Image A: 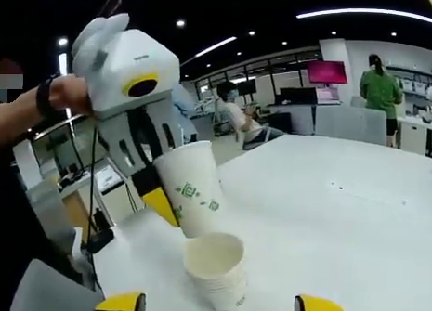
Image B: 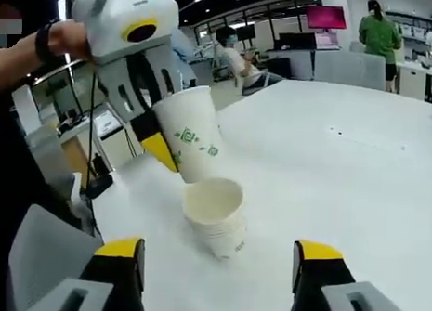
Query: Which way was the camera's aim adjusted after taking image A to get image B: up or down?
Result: down
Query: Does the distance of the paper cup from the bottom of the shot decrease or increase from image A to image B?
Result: increase
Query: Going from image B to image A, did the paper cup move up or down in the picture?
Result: down
